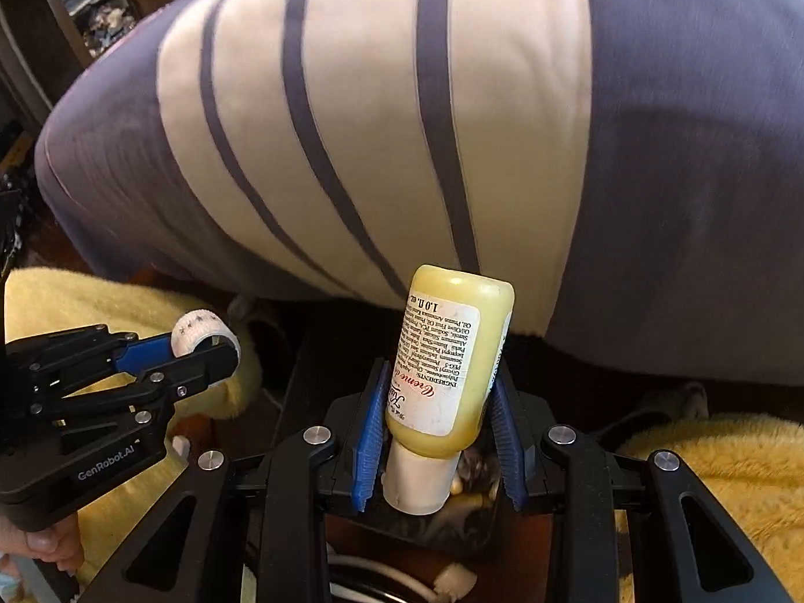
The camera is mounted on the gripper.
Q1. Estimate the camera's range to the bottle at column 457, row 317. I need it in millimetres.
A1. 95 millimetres.

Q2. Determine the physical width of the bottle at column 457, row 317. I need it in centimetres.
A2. 2.8 centimetres.

